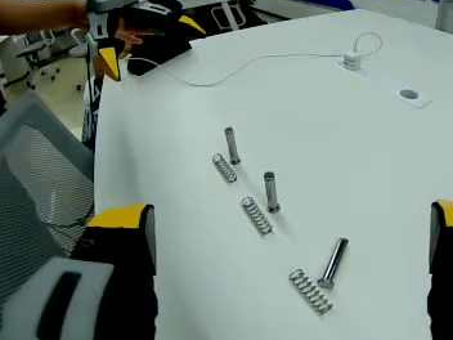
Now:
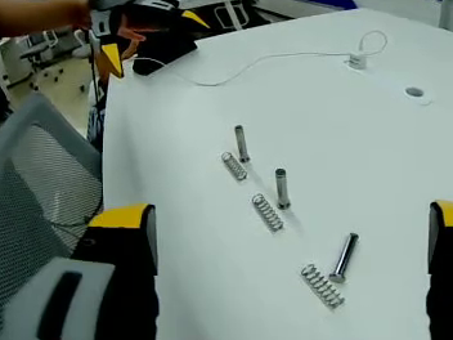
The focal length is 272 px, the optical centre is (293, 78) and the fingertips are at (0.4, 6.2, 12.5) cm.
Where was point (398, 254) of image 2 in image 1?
[389, 258]
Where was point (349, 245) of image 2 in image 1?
[338, 250]
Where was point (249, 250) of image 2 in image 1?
[241, 252]
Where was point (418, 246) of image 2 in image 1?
[411, 250]
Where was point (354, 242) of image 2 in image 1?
[343, 247]
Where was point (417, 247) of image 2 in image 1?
[410, 252]
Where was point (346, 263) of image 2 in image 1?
[335, 268]
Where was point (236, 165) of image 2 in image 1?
[226, 167]
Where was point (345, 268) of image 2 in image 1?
[334, 274]
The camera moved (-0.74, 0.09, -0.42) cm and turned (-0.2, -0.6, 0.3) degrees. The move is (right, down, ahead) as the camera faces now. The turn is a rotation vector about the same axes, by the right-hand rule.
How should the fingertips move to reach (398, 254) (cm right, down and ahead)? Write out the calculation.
Match in image 1: (389, 258)
Lens distortion: too large to triangulate
Depth by eye ~ 22.6 cm
Right of the camera ~ 11.1 cm
Down from the camera ~ 18.4 cm
From the fingertips = (right, down, depth) - fingertips = (11.1, 18.4, 22.6) - (0.4, 6.2, 12.5) = (10.7, 12.2, 10.1) cm
Is that point where the fingertips would close? no
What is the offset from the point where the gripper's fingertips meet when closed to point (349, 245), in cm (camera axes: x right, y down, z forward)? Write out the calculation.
Match in image 1: (338, 250)
Lens distortion: too large to triangulate
Depth by eye ~ 23.9 cm
Right of the camera ~ 5.8 cm
Down from the camera ~ 17.2 cm
From the fingertips = (right, down, depth) - fingertips = (5.8, 17.2, 23.9) - (0.4, 6.2, 12.5) = (5.4, 11.0, 11.4) cm
Is that point where the fingertips would close? no
